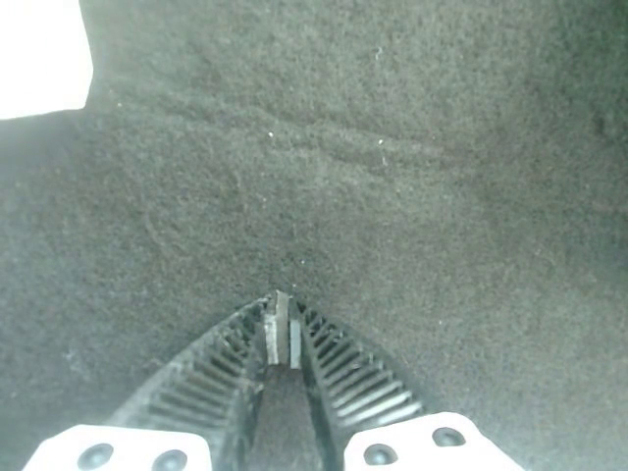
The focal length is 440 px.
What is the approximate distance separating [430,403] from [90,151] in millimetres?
116

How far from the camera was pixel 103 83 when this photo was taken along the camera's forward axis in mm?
130

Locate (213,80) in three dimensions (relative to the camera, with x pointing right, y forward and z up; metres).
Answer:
(-0.033, 0.133, 0.046)

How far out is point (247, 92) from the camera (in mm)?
133

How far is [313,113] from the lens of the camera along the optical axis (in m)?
0.13

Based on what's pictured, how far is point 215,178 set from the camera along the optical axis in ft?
0.44

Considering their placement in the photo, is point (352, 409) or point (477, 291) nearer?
point (352, 409)

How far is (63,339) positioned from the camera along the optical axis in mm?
134

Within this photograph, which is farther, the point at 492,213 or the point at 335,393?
the point at 492,213

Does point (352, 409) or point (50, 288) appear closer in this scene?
point (352, 409)

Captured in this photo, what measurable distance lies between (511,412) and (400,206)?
0.263 ft

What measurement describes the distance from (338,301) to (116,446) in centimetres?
7.9

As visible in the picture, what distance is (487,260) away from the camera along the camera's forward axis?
146 millimetres

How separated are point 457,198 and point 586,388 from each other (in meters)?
0.09

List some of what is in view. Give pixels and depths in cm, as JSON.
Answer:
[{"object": "white shirt", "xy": [39, 59], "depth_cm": 12.4}]

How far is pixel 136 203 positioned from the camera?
0.13 metres

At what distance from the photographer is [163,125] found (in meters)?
0.13

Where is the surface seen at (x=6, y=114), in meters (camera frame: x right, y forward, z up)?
(-0.091, 0.126, 0.035)
